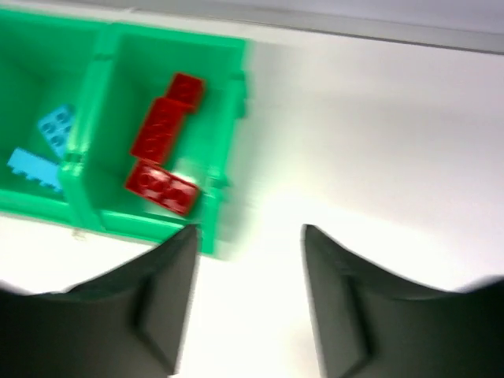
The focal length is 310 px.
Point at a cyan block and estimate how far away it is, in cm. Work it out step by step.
Position in the image: (25, 163)
Edges: (33, 180), (42, 158)
Size in the image = √((42 − 33)² + (180 − 158)²) = 24 px
True size ≈ 2.2 cm
Distance from the camera = focal length × true size / size in the image = 310 × 2.2 / 24 = 28.4 cm
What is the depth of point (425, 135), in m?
0.308
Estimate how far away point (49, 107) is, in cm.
33.7
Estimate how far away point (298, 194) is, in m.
0.306
